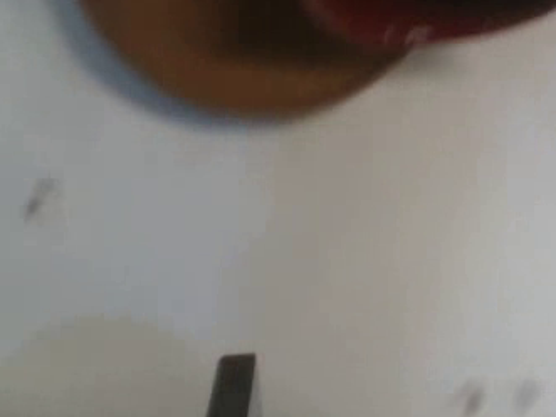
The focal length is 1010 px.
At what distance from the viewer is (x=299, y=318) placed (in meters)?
0.352

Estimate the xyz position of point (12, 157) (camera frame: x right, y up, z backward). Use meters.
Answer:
(-0.088, 0.017, -0.338)

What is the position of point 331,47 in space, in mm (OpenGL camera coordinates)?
(18, 54, -339)

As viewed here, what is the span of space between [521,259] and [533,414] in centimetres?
5.6

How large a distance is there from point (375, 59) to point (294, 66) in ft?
0.091

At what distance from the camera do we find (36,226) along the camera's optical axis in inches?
13.34

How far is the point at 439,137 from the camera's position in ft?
1.188

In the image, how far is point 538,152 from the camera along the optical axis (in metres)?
0.366

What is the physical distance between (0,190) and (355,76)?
12.4 centimetres

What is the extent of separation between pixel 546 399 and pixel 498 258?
0.054 meters

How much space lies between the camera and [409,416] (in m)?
0.355

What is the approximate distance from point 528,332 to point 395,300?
5.2cm

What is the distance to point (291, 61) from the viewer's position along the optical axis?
1.111ft

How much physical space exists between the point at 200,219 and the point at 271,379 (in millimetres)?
61

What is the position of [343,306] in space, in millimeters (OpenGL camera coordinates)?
(23, -34, -354)

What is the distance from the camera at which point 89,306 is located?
33.9cm

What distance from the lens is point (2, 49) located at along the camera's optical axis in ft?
1.114

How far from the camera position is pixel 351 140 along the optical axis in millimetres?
356
